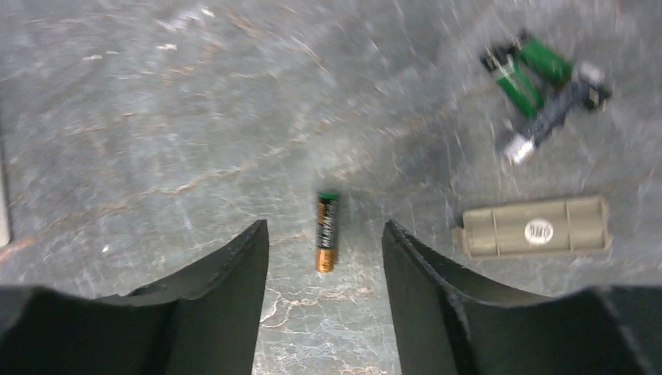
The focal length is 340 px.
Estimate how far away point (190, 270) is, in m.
0.091
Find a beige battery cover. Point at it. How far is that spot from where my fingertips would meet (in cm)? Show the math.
Where the fingertips would meet: pixel (325, 226), depth ≈ 15.0 cm
Beige battery cover: pixel (535, 228), depth ≈ 15.0 cm
Forward = object depth − fingertip depth = 15.0 − 15.0 = 0.0 cm
Right of the fingertips ≈ 9.4 cm
Down from the fingertips ≈ 0.1 cm
Total distance = √(forward² + right² + down²) = √(0.0² + 9.4² + 0.1²) = 9.4 cm
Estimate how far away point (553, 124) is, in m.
0.128
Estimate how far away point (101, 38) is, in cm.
21.2
